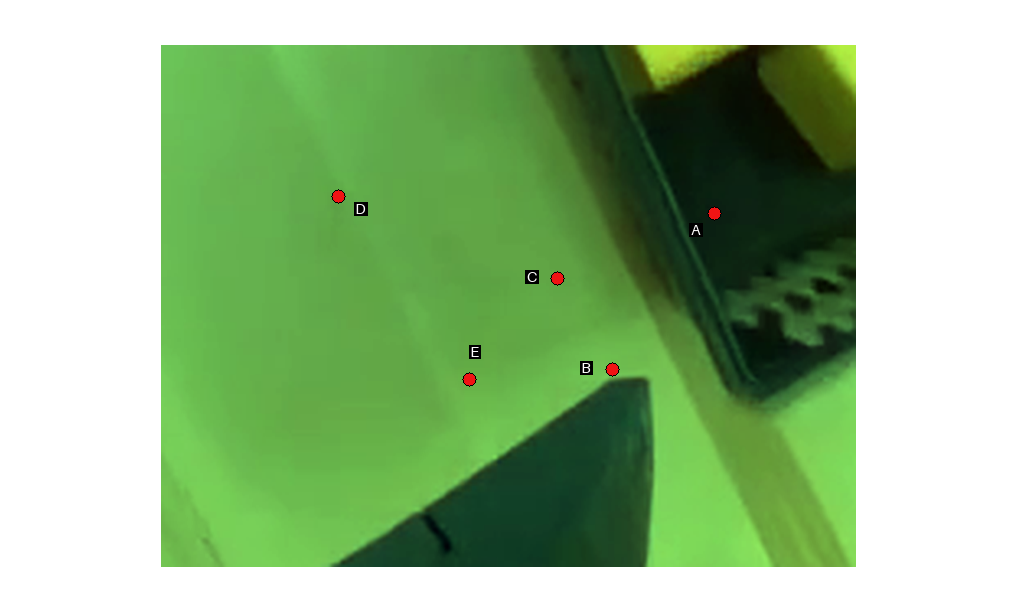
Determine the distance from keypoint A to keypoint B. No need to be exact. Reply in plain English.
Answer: A straight line from keypoint A to keypoint B would be 4cm long.
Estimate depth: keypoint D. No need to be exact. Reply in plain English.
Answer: The z-distance from the camera to keypoint D is 21cm.
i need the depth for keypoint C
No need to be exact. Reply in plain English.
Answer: From the viewpoint of this photo, keypoint C is 22cm away.
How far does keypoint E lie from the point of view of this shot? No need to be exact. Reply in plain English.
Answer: The camera sees keypoint E at a depth of 22cm.
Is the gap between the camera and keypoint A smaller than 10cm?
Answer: no
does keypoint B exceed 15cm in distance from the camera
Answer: yes
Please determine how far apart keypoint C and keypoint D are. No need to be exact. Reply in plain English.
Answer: The straight-line distance between keypoint C and keypoint D is 4cm.
